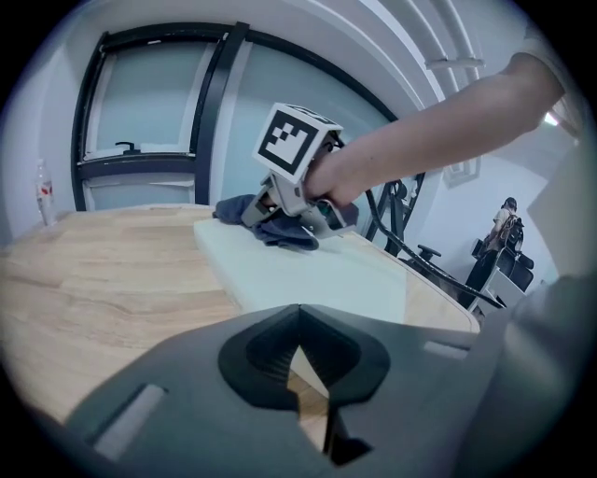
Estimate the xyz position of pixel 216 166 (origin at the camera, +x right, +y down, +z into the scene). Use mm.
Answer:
(-482, -420, 727)

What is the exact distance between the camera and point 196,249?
0.244m

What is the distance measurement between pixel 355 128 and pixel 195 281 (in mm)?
1430

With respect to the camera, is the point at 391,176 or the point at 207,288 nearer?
the point at 391,176

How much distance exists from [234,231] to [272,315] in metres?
0.177

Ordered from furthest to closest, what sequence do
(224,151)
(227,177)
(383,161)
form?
(227,177), (224,151), (383,161)

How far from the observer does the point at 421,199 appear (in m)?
1.770

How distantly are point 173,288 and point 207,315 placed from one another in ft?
0.238

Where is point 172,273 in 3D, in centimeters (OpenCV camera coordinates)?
(-19.9, 5.8, 17.6)

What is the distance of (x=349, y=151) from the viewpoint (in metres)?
0.132

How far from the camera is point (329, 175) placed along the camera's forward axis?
147mm

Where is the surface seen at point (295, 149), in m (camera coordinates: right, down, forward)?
(-0.002, -0.085, 0.124)

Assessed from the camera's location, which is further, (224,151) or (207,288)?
(224,151)

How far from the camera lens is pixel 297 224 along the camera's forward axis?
8.02 inches

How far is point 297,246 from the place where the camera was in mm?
203

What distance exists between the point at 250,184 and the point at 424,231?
254.5 cm

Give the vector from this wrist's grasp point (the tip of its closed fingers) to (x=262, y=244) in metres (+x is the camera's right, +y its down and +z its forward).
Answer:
(-0.061, -0.042, 0.101)

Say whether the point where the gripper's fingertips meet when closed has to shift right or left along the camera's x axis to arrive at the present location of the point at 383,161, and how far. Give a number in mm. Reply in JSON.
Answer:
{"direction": "right", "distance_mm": 82}

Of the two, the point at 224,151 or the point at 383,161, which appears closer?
the point at 383,161

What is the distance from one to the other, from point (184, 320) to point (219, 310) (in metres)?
0.045

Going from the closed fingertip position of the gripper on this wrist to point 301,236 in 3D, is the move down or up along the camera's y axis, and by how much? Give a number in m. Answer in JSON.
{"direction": "up", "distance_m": 0.053}

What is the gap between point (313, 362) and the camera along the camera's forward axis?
84 mm

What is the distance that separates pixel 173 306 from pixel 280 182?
0.668ft

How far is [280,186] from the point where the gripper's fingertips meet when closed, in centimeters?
12.2

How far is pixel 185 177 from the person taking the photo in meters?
0.642

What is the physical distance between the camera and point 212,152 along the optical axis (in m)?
0.622

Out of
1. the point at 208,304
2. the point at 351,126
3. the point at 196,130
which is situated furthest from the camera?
the point at 351,126
